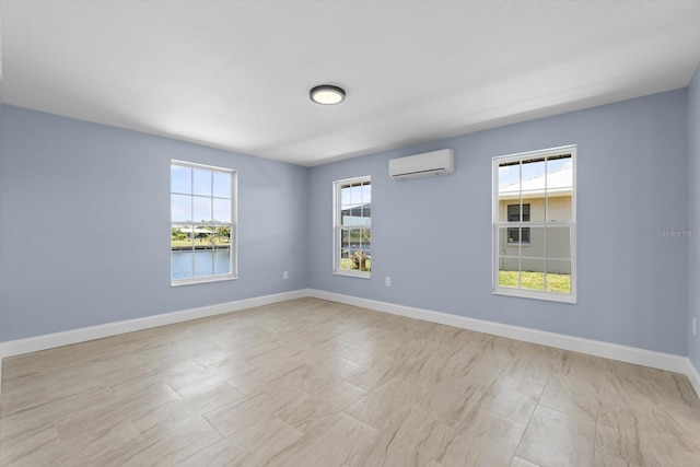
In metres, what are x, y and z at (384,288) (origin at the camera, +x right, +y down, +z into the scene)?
(0.54, 0.86, 5.01)

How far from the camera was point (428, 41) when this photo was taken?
2205 mm

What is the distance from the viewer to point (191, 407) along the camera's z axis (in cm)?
230

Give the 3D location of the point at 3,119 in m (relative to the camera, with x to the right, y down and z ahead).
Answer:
(-3.47, -1.14, 3.21)

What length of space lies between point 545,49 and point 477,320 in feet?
9.70

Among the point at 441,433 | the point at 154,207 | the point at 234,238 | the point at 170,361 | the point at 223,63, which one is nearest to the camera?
the point at 441,433

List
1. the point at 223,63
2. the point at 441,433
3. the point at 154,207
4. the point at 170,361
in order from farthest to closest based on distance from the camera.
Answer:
1. the point at 154,207
2. the point at 170,361
3. the point at 223,63
4. the point at 441,433

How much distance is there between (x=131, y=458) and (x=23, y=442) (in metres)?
0.75

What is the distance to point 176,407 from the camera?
2.29 metres

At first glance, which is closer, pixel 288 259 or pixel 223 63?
pixel 223 63

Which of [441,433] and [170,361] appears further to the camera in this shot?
[170,361]

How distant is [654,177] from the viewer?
2961mm

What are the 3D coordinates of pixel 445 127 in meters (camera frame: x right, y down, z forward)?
(1.18, -1.30, 3.93)

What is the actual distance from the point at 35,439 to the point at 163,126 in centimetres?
321

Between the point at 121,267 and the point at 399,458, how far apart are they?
3.85 metres

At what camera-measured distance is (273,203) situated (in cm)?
565

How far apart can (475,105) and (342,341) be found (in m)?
2.90

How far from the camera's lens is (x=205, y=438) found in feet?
6.44

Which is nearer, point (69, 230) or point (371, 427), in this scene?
point (371, 427)

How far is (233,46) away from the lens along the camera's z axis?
226cm

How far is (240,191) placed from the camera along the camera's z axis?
5180 mm

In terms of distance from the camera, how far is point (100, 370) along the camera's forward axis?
289cm

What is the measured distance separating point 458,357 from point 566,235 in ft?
5.90
